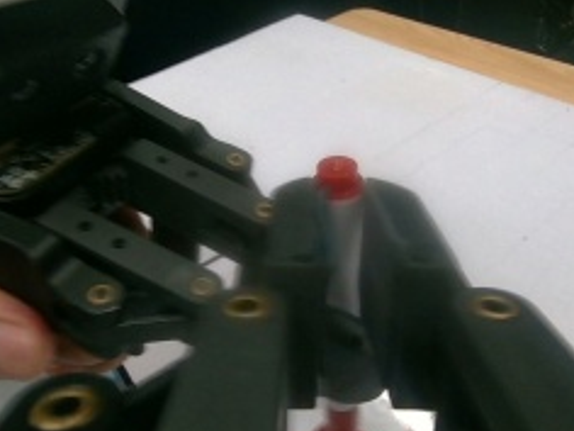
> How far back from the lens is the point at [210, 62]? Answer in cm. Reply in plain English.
Maybe 54.6 cm.
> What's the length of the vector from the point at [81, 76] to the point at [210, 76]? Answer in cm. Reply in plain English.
Best guess: 38.5 cm.
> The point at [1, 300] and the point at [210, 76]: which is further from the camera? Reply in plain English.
The point at [210, 76].
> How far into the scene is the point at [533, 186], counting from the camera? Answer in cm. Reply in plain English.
Depth: 33.5 cm.
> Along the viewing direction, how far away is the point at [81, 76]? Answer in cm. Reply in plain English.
Around 14.7 cm.
